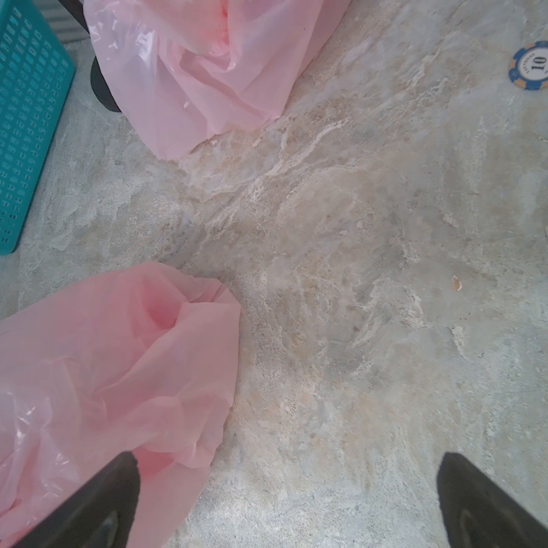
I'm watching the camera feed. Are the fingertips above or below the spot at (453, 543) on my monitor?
The fingertips appear above the spot at (453, 543) in the picture.
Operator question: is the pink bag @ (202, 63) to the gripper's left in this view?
yes
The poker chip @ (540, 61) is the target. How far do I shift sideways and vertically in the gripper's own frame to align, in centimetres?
Shift 21.2 cm to the right and 13.2 cm up.
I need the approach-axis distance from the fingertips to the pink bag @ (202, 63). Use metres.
About 0.240 m, forward only.
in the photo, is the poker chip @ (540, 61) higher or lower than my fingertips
In the photo, the poker chip @ (540, 61) appears higher than the fingertips.
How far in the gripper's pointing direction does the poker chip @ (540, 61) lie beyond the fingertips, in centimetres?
25.3 cm forward.
